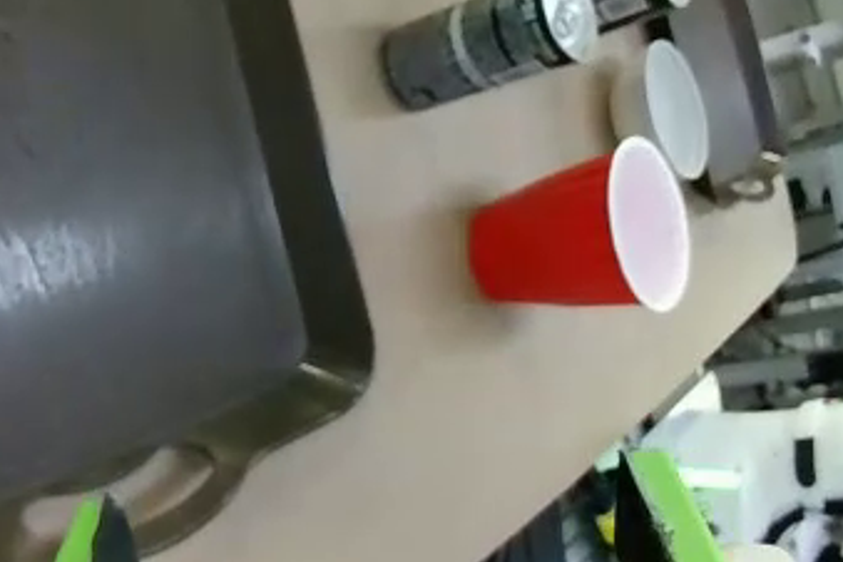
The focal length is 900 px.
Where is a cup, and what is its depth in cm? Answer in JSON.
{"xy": [598, 232], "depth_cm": 45.3}
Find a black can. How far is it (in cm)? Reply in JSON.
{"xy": [525, 28], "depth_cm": 42.9}
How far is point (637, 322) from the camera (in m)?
0.65
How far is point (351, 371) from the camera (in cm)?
42.1
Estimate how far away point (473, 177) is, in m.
0.54
